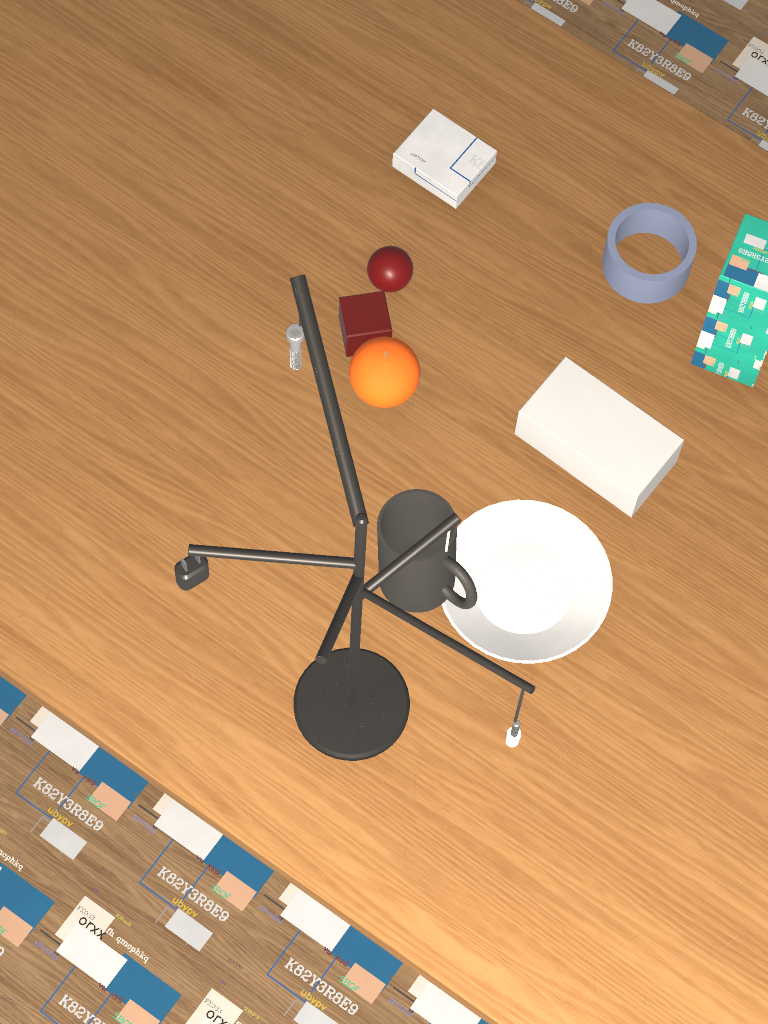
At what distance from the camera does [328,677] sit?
2.28 metres

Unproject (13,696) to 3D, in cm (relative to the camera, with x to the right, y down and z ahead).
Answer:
(-49.1, 24.5, 315.2)

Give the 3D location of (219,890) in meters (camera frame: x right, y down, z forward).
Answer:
(-0.212, 0.487, 3.059)

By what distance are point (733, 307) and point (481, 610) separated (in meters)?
0.38

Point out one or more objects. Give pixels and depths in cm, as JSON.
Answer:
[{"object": "box", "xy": [444, 158], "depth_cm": 249.8}]

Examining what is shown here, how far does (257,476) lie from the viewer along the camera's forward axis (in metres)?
2.38

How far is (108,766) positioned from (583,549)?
3.286 ft

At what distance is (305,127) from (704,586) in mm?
657

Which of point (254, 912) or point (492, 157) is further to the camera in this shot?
point (254, 912)

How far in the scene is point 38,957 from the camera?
3018mm

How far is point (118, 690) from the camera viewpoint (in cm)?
228.7

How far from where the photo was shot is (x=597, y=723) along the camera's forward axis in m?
2.29

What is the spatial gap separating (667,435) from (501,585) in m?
0.22

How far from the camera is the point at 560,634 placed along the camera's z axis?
2312 mm

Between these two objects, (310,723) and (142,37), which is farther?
(142,37)

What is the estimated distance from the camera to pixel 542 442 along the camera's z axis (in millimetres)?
2376

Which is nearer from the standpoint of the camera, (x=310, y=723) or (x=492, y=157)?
(x=310, y=723)

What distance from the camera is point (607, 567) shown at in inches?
91.58
